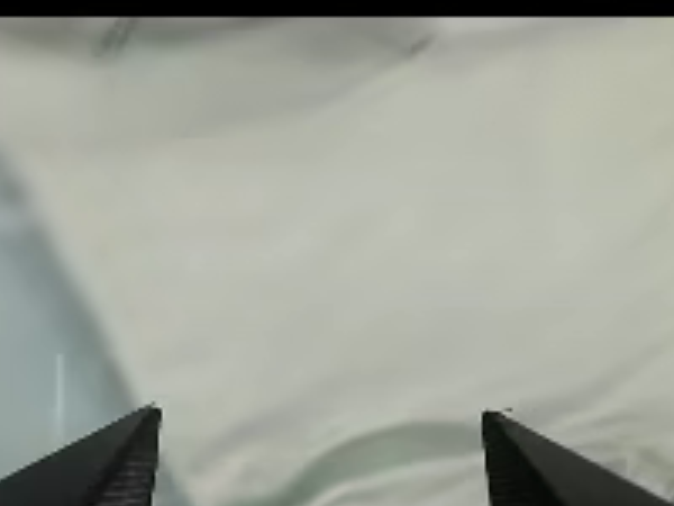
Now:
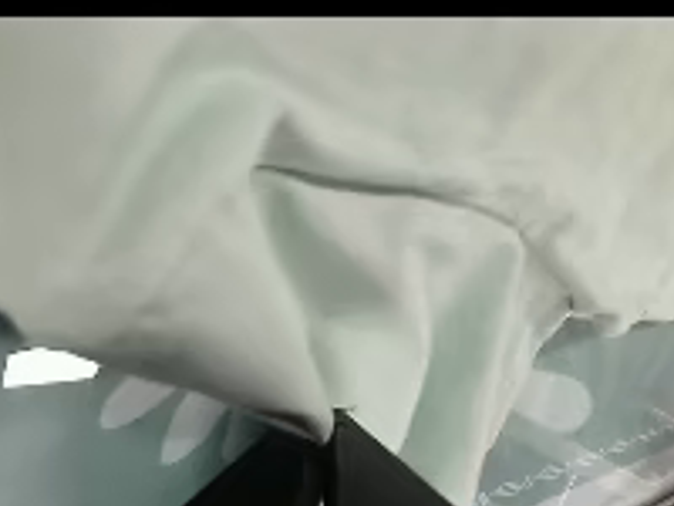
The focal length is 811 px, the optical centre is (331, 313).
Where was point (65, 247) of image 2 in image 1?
[321, 490]
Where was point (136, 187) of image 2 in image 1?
[356, 464]
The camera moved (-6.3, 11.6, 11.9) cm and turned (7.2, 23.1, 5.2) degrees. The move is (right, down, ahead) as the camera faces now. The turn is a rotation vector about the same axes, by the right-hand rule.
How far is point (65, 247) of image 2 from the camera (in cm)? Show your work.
Same point in image 1: (321, 490)
Lens distortion: small
With the camera's turn undone = (321, 490) rotated by (-7.2, -23.1, -5.2) degrees = (-10, 640)
Parallax in y = 640 - 247 = 393 px
Pixels from centre = 640 - 313 = 327 px
Depth = (focal length × move down - pixels from centre × move ahead) / parallax = (811 × 11.6 - 327 × 11.9) / 393 = (9407.6 - 3891.3) / 393 = 5516.3 / 393 = 14.0 cm
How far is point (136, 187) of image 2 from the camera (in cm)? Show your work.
Same point in image 1: (356, 464)
Lens distortion: small
With the camera's turn undone = (356, 464) rotated by (-7.2, -23.1, -5.2) degrees = (30, 601)
Parallax in y = 601 - 187 = 414 px
Pixels from centre = 601 - 313 = 288 px
Depth = (focal length × move down - pixels from centre × move ahead) / parallax = (811 × 11.6 - 288 × 11.9) / 414 = (9407.6 - 3427.2) / 414 = 5980.4 / 414 = 14.4 cm
